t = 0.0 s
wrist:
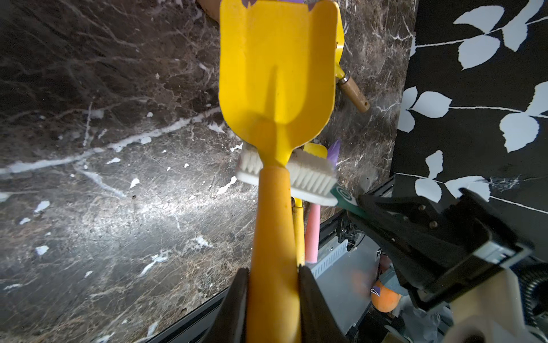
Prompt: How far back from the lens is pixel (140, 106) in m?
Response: about 0.160 m

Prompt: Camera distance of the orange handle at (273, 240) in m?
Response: about 0.085 m

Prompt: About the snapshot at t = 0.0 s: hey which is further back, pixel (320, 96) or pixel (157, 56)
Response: pixel (157, 56)

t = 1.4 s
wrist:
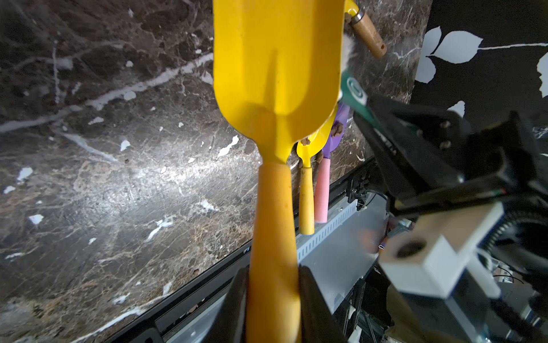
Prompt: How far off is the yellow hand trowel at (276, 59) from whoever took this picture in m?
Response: about 0.109 m

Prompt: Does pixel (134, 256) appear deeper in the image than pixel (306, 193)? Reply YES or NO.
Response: NO

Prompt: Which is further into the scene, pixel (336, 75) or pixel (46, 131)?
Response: pixel (46, 131)

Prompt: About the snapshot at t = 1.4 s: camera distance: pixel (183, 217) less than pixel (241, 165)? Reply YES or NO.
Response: YES

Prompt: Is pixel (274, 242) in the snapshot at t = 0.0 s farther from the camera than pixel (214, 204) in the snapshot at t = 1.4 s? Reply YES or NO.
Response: NO

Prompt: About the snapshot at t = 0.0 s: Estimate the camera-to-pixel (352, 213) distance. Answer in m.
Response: about 0.181 m

